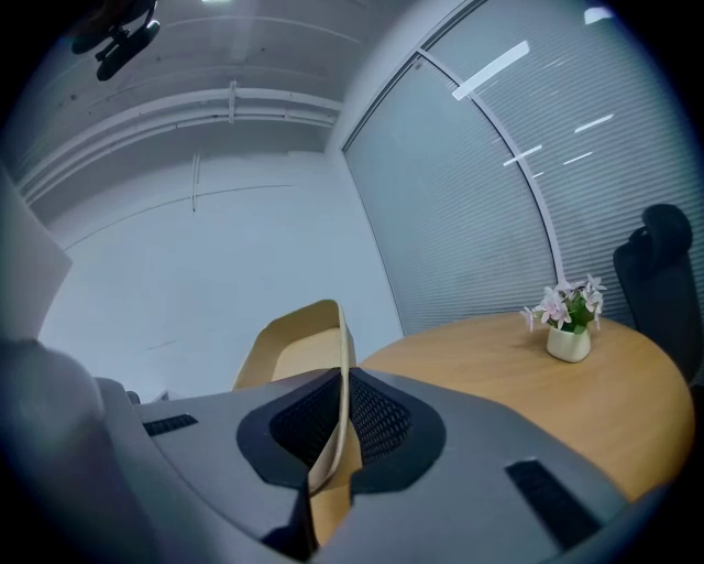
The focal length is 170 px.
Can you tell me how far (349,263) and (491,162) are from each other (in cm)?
117.8

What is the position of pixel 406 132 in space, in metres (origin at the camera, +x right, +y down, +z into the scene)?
(0.337, -0.953, 0.819)

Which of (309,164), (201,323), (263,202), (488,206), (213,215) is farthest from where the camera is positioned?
(309,164)

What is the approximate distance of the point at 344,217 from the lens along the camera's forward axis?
1.483 meters

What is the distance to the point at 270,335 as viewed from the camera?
0.536ft

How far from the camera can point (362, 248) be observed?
1.426 meters

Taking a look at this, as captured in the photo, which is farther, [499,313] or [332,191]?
[332,191]

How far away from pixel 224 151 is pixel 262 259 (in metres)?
1.152

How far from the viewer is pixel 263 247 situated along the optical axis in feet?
3.655

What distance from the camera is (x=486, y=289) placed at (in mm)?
723

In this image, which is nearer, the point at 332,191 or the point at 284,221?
the point at 284,221

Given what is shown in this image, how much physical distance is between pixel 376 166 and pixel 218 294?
1.436 meters

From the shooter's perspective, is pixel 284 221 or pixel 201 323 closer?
pixel 201 323

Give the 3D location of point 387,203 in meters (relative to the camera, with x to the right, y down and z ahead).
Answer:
(0.246, -0.568, 1.111)

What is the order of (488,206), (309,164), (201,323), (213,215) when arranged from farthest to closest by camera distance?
(309,164) > (213,215) > (201,323) > (488,206)

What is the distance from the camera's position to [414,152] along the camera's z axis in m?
0.835

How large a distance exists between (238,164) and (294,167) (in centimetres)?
51.1

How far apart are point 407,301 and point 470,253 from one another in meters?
0.563

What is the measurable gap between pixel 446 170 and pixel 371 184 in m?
0.603

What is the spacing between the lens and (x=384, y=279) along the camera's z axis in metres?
1.310

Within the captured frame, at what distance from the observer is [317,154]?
1.482m

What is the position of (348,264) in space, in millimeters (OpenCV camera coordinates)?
(-44, -152, 1409)

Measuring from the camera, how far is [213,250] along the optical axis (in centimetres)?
94.7
